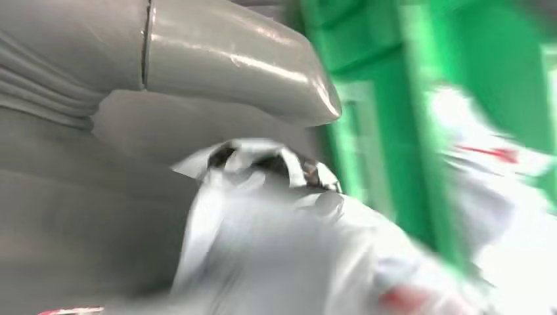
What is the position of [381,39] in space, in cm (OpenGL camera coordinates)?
(7.5, 8.9, -20.6)

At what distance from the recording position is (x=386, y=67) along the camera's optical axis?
0.212m

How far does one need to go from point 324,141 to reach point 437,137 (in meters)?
0.094

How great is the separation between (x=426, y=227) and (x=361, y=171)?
7.0 cm

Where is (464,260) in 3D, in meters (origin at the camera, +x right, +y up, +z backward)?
(0.132, -0.071, -0.199)

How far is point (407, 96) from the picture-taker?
0.204 m

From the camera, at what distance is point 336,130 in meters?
0.259

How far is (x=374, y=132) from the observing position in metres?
0.239

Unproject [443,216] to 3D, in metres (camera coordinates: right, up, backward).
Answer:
(0.113, -0.038, -0.193)

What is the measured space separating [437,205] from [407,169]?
0.034 m

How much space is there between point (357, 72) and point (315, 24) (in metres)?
0.058

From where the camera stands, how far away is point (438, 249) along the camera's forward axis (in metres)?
0.198

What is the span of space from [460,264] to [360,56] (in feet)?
0.562

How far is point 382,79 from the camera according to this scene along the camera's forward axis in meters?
0.219

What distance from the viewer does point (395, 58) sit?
203mm

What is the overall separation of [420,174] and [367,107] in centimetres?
7.0

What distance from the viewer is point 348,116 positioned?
0.258 metres

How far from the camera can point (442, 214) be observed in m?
0.193
